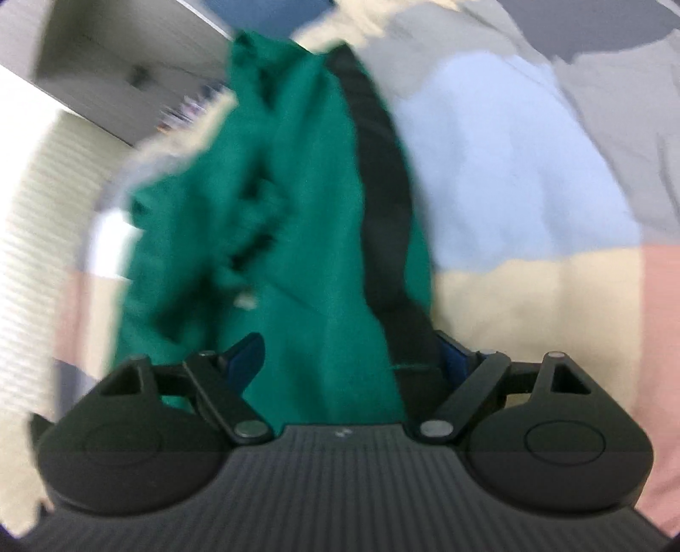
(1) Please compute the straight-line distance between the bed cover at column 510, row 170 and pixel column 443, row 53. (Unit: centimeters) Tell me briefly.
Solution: Best guess: 15.3 centimetres.
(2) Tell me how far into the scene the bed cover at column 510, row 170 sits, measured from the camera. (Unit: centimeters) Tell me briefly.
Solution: About 17.2 centimetres.
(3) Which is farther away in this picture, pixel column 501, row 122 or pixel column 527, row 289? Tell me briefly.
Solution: pixel column 501, row 122
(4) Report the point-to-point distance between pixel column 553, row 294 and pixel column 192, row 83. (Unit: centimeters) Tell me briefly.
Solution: About 165.5 centimetres apart.
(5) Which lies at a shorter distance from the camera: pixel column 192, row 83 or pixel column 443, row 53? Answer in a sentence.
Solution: That would be pixel column 443, row 53.
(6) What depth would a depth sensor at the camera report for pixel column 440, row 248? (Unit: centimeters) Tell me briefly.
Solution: Somewhere near 19.5 centimetres.
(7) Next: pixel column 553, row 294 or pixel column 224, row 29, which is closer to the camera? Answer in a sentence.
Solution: That would be pixel column 553, row 294.
